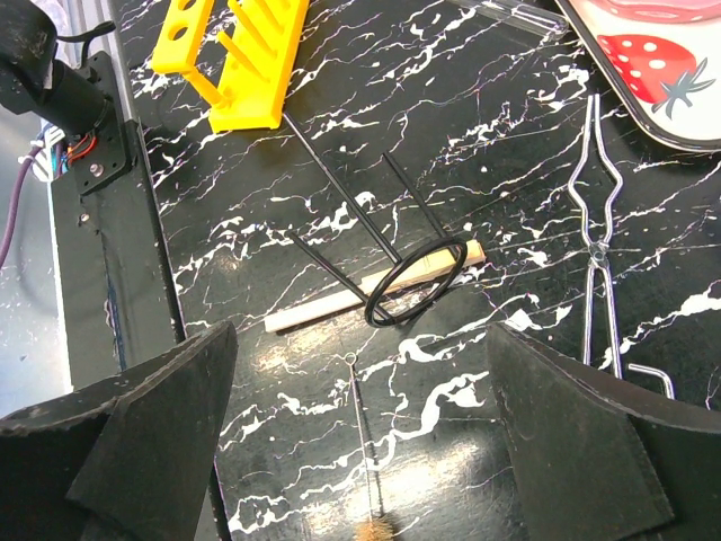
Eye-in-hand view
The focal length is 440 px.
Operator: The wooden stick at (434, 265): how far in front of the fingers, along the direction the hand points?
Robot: 12.6 centimetres
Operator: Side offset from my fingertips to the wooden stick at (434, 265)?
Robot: right: 5.1 centimetres
